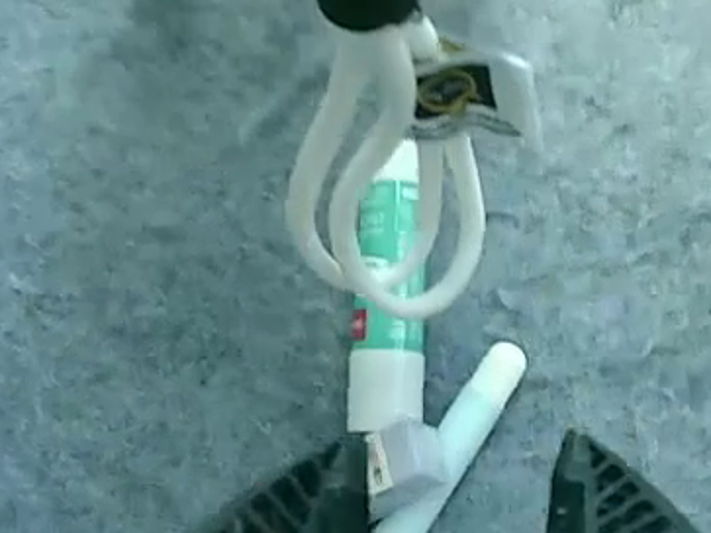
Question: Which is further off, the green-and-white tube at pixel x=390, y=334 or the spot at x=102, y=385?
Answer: The more distant is the spot at x=102, y=385.

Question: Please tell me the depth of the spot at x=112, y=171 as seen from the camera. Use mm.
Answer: The spot at x=112, y=171 sits about 295 mm away.

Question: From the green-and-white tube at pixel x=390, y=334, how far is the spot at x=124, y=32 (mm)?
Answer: I'd say 154 mm.

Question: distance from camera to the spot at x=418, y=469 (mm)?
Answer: 209 mm from the camera.

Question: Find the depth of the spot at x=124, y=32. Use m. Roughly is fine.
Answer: Roughly 0.31 m.

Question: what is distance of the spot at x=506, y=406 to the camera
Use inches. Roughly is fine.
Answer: 9 in.

